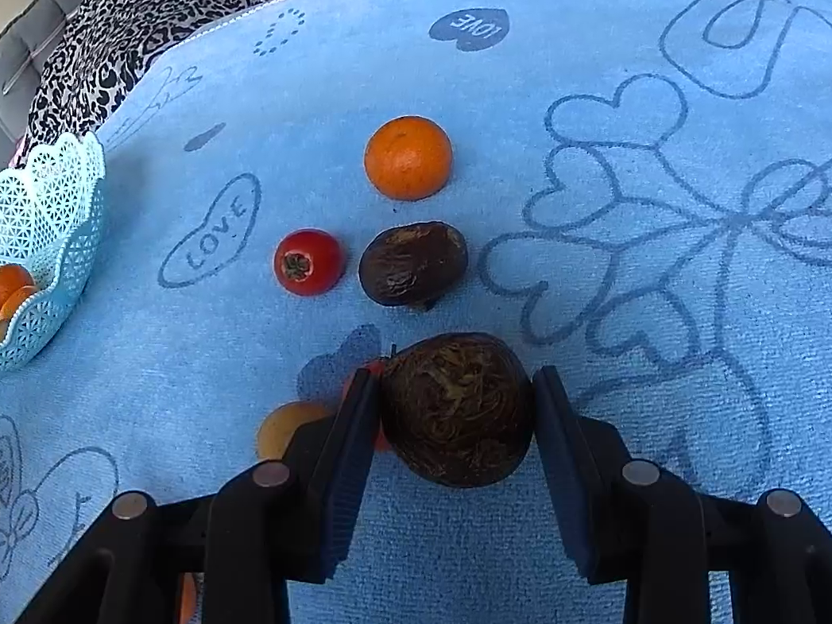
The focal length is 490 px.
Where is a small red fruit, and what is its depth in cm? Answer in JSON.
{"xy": [307, 260], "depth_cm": 18.5}
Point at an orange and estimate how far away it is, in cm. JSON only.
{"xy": [409, 153], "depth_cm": 20.9}
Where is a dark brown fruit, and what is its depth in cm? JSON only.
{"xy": [458, 404], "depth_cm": 10.9}
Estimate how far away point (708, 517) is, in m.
0.07
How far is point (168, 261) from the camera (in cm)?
23.9
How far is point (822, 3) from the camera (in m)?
0.27
